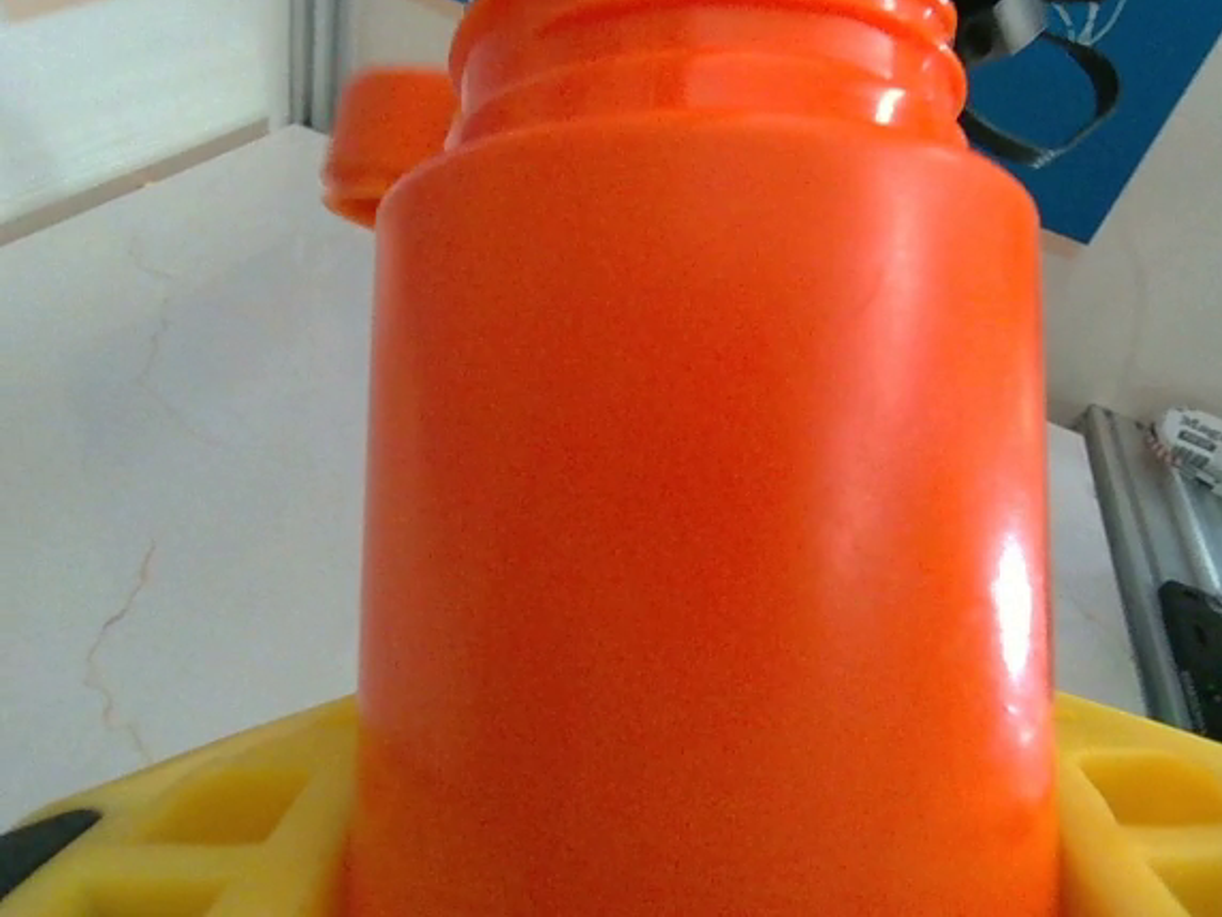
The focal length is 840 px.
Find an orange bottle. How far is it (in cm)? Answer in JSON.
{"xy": [706, 640], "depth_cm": 5.3}
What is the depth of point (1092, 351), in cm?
69.5
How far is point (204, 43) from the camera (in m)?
0.605
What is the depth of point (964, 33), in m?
0.147
